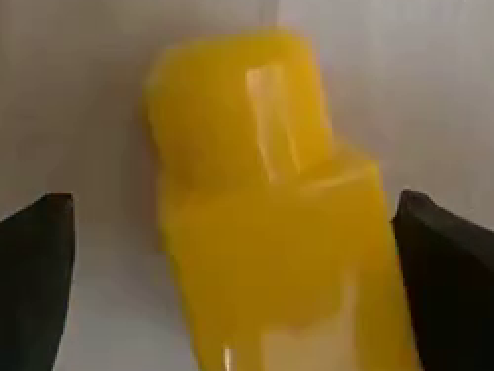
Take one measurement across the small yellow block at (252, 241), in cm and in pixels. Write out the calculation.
True span ~ 3.1 cm
Edges: (167, 261), (387, 211)
Span in pixels = sqrt((387 - 167)**2 + (261 - 211)**2) = 226 px
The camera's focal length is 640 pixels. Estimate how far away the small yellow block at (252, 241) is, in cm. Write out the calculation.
Distance from the camera = focal length * true span / span in pixels = 640 * 3.1 / 226 = 8.8 cm
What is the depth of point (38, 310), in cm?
8.6
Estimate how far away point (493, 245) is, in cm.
8.4
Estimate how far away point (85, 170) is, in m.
0.111
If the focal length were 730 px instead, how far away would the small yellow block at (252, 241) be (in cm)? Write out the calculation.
Distance from the camera = focal length * true span / span in pixels = 730 * 3.1 / 226 = 10.0 cm
